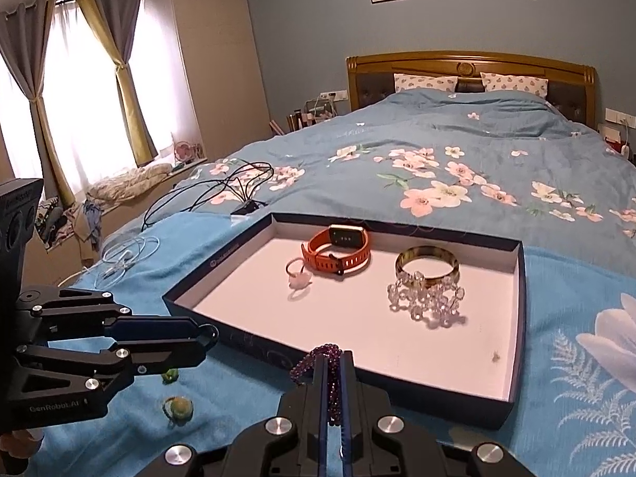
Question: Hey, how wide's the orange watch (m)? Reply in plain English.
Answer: A grasp on the orange watch requires a jaw opening of about 0.071 m.

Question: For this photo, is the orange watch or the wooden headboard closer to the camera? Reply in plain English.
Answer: Looking at the orange watch and the wooden headboard, the camera sits closer to the orange watch.

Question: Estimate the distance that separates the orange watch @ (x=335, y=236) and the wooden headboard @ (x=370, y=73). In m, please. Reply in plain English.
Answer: The distance separating the orange watch @ (x=335, y=236) and the wooden headboard @ (x=370, y=73) is roughly 2.220 m.

